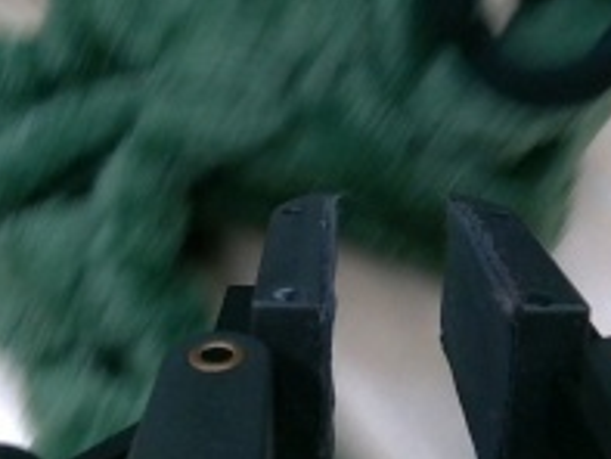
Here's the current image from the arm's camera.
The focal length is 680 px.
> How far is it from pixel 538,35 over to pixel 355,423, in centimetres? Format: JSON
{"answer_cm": 9.3}
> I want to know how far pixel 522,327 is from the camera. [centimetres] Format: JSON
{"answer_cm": 7.1}
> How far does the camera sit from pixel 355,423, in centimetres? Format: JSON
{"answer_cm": 15.4}
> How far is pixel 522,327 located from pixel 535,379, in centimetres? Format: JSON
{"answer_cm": 0.6}
